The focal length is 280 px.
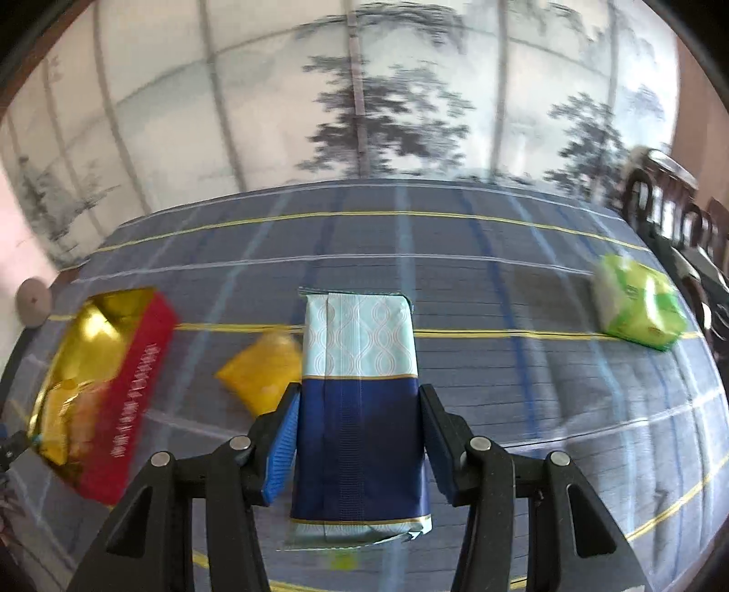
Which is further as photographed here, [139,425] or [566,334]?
[566,334]

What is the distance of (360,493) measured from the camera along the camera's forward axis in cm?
8.3

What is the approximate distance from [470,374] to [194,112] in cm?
113.5

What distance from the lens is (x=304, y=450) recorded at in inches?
3.67

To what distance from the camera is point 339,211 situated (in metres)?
0.40

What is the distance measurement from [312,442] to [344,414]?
0.054 ft

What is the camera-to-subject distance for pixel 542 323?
0.24 metres

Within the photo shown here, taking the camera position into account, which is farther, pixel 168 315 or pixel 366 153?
pixel 366 153

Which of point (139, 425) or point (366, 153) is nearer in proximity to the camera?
point (139, 425)

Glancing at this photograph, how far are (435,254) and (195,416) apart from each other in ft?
0.99

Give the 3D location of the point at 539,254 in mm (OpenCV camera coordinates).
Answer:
(238, -80, 309)

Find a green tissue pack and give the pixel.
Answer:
(637, 307)

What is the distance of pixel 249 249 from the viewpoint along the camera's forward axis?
355 mm

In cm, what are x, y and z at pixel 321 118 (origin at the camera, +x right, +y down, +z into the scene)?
(-12.0, -63.4, 73.4)

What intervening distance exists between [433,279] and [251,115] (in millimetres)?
897

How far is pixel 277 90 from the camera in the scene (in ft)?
2.15

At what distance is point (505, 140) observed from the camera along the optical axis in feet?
2.50

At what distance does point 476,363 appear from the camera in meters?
0.22
